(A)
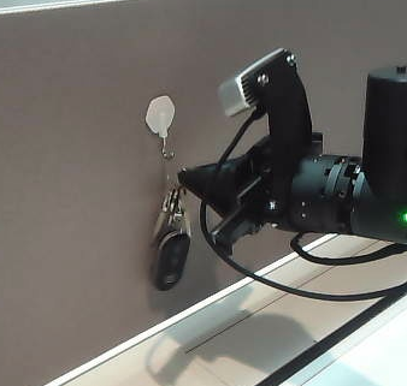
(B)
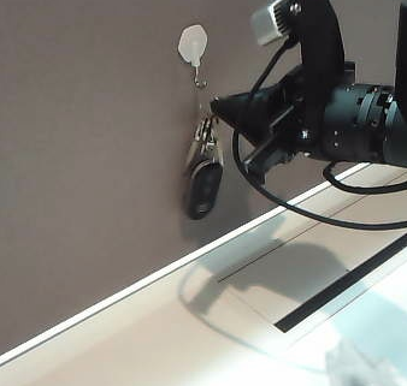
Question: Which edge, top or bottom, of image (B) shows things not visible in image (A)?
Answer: bottom

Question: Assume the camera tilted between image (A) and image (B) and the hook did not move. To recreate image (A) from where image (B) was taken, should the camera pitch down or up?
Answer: up

